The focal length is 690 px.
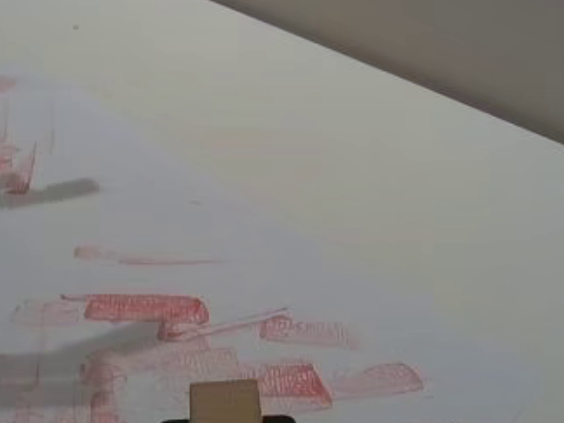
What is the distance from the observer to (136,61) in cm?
36.8

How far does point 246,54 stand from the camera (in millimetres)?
391

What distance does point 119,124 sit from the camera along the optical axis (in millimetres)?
319

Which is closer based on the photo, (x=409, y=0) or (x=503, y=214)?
(x=503, y=214)

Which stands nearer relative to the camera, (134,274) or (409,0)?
(134,274)

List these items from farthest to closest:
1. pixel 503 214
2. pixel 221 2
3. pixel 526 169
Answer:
pixel 221 2, pixel 526 169, pixel 503 214

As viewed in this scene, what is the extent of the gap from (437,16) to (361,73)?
0.160 feet

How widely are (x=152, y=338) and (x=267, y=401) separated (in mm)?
44

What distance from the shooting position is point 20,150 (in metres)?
0.294

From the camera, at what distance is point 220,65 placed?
376 mm

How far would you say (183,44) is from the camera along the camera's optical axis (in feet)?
1.283

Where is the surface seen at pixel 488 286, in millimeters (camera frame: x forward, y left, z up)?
(265, -77, -29)

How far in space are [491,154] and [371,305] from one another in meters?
0.130

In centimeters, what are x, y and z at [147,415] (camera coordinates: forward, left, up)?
(19.8, 4.0, -6.1)

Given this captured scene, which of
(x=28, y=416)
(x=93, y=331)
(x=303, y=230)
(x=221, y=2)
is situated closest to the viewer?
(x=28, y=416)

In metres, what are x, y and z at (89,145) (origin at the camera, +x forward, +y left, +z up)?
(0.303, 0.086, 0.030)

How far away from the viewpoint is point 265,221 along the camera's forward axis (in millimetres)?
277

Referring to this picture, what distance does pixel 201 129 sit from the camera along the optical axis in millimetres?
323

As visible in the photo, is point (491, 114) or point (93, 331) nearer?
point (93, 331)

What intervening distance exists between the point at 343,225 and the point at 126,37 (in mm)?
187

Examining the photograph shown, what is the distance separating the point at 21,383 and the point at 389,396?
115 mm

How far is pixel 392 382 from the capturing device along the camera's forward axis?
0.728 feet

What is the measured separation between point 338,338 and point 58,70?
0.214m
